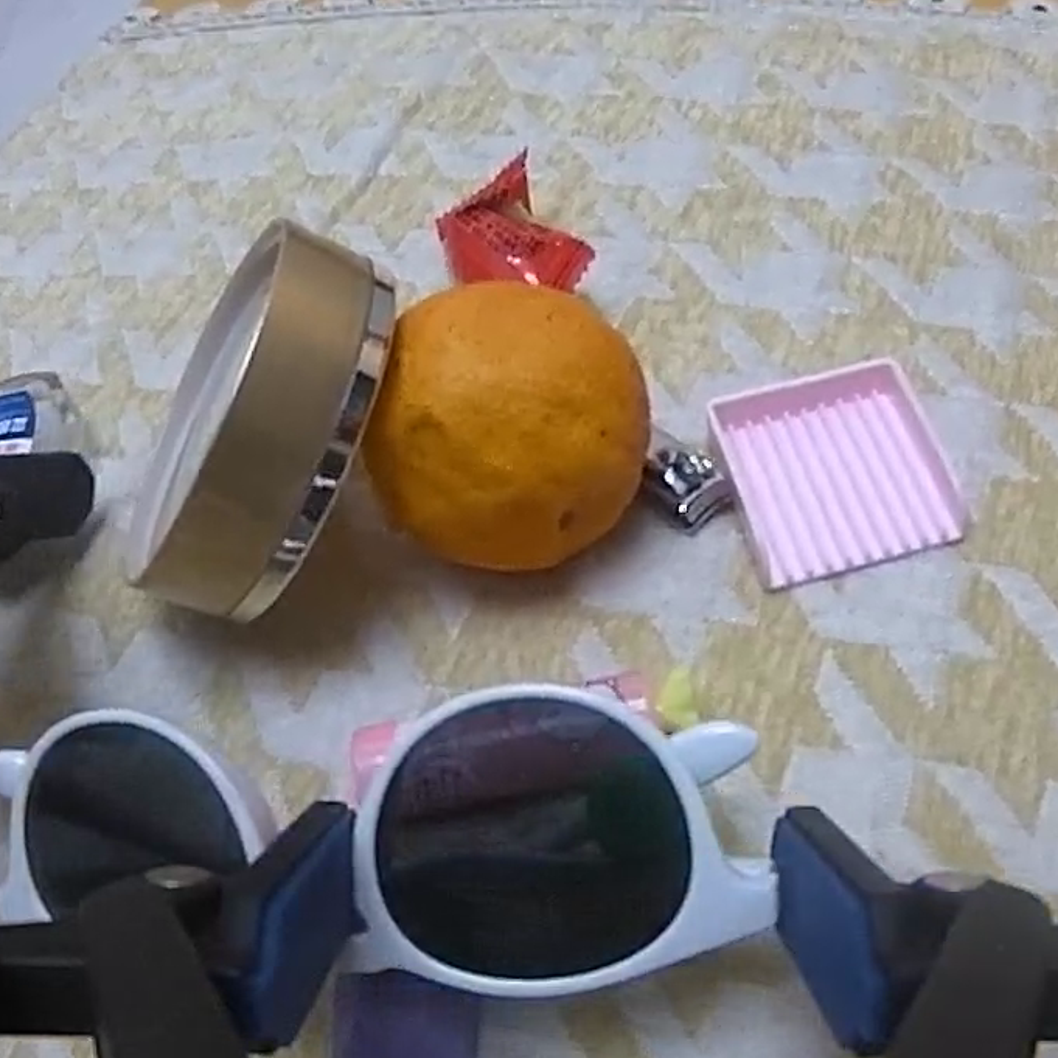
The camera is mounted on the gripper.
If the pink tray seen at <835, 473> must leave the photo by the nearest side, which way does it travel, right or left?
Right.
Going from the top of the image toward the bottom, which do you get to later: the red wrapper or the orange seen at <508, 426>?
The orange.
